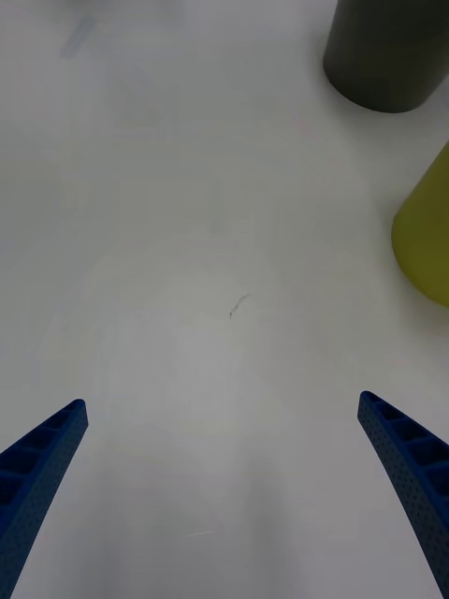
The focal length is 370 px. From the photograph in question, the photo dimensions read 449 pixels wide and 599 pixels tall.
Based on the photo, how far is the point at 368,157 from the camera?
46.2 cm

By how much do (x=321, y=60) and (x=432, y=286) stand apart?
0.361 meters

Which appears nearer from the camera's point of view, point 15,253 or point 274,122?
point 15,253

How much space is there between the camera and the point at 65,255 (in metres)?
0.363

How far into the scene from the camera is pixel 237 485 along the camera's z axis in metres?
0.303

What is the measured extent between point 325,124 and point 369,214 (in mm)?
142

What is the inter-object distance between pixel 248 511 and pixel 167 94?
0.465 metres

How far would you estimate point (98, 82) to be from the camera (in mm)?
450

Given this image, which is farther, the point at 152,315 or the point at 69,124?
the point at 69,124

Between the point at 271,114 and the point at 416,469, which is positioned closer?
the point at 416,469

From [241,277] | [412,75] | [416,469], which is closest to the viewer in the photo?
[416,469]

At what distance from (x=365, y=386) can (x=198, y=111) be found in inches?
14.51

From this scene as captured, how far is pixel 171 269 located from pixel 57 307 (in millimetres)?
114

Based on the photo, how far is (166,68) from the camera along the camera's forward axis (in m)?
0.469

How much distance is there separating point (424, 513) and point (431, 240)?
0.305m

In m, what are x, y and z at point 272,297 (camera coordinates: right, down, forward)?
(0.052, -0.005, 0.372)

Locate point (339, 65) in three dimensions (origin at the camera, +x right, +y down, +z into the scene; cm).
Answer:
(15.4, -30.7, 47.2)

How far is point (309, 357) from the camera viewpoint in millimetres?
353

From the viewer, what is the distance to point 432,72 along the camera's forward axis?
1.465 ft

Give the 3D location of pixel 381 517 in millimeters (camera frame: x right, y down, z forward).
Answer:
(136, 182, 308)

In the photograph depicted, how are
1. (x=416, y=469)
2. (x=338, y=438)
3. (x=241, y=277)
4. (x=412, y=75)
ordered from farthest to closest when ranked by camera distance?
(x=412, y=75) > (x=241, y=277) > (x=338, y=438) > (x=416, y=469)

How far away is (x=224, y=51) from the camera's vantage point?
0.492m

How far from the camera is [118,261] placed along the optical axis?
1.205ft
